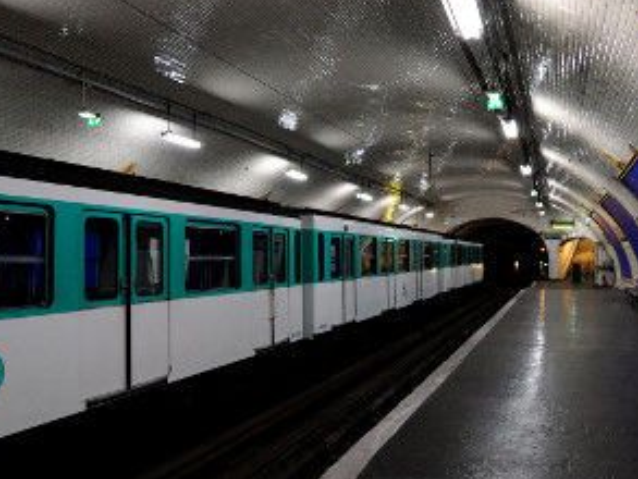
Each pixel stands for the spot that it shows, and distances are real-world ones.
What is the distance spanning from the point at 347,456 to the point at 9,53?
7.99 meters

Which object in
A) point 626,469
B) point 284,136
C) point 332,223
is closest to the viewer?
point 626,469

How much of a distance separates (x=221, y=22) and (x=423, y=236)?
44.3 ft

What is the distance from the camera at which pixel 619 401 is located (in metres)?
6.48

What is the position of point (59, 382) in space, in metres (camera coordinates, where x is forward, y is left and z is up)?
(6.30, 2.21, -1.25)

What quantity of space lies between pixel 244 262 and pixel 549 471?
5895 millimetres

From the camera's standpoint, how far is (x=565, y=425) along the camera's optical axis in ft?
18.7

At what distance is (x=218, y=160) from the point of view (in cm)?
1809

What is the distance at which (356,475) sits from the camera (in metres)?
4.71

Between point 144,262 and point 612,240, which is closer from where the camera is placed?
point 144,262

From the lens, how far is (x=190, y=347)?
831 cm

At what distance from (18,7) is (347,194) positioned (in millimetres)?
19073

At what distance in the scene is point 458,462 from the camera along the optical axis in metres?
4.87

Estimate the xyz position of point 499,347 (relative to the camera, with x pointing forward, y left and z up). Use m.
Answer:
(10.76, -3.09, -1.86)

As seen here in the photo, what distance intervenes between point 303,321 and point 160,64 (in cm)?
493

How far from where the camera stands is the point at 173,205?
26.5ft

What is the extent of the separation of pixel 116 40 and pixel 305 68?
306 cm

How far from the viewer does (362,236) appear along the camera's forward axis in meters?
15.0

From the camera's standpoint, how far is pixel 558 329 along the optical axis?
1288 centimetres

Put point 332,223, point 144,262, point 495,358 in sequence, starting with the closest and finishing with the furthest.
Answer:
point 144,262 < point 495,358 < point 332,223

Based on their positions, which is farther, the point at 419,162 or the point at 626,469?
the point at 419,162

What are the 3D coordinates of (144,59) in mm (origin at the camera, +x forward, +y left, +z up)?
(11117, 2689, 2879)
